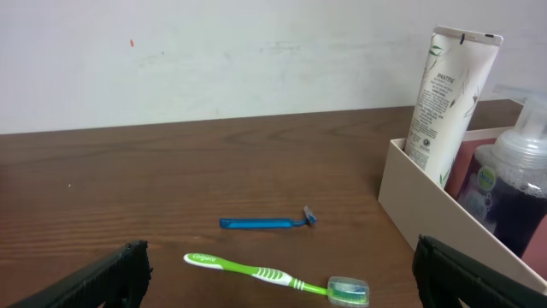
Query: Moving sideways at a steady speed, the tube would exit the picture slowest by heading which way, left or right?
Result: left
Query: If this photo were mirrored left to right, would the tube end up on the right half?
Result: no
